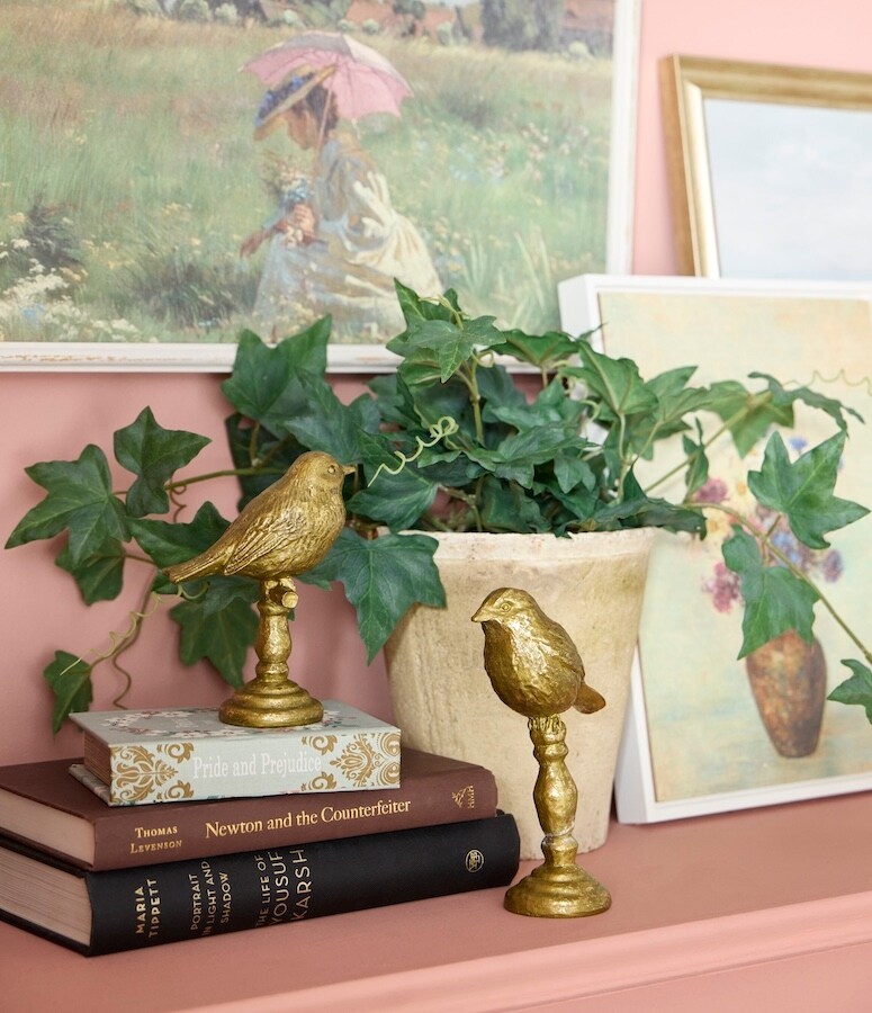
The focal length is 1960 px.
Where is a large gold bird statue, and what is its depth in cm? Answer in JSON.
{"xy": [542, 700], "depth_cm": 115.7}
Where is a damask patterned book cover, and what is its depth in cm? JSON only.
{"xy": [236, 754], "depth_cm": 115.3}
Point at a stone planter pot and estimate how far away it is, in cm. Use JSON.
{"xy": [464, 684], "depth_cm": 127.4}
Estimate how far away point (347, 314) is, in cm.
140.3
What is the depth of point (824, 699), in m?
1.454
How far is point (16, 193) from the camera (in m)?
1.297
